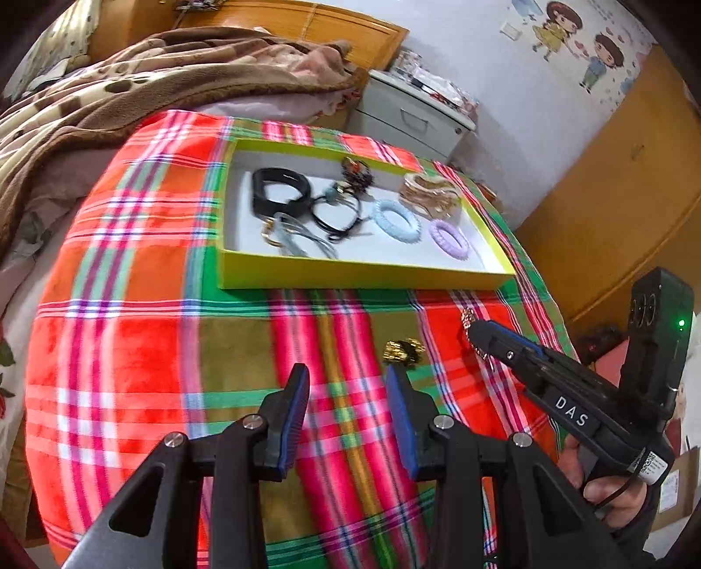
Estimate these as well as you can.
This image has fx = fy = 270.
<question>Say the depth of the plaid cloth at pixel (132, 350). Report lengths in cm.</question>
<answer>11.0cm</answer>
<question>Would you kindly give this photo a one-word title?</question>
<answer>Tidying</answer>
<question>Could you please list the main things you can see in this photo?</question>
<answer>There are gripper jaws, a checked cloth, a shallow box of hair ties and bands, a hand holding a black device, a bed, and a small cabinet.</answer>
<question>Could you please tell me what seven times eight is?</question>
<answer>Seven times eight is fifty-six.</answer>
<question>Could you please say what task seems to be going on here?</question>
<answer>It looks like small hair accessories are being picked up and sorted with hand-held grippers.</answer>
